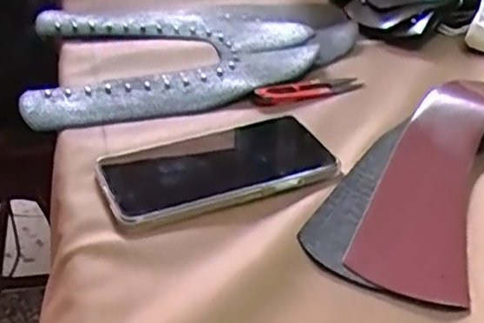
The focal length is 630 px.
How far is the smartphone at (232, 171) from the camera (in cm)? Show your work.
Edge pixels: (105, 197), (324, 146)
Real size across the view ≈ 16.4 cm
Size in the image = sqrt((324 - 105)^2 + (197 - 146)^2) = 225 px
Distance from the camera = focal length * real size / size in the image = 630 * 16.4 / 225 = 45.9 cm
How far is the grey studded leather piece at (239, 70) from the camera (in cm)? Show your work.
Edge pixels: (37, 34), (357, 24)
Real size across the view ≈ 31.9 cm
Size in the image = sqrt((357 - 37)^2 + (34 - 24)^2) = 320 px
Distance from the camera = focal length * real size / size in the image = 630 * 31.9 / 320 = 62.8 cm
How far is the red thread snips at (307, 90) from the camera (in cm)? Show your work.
Edge pixels: (251, 98), (363, 82)
Real size across the view ≈ 10.1 cm
Size in the image = sqrt((363 - 251)^2 + (98 - 82)^2) = 113 px
Distance from the camera = focal length * real size / size in the image = 630 * 10.1 / 113 = 56.3 cm
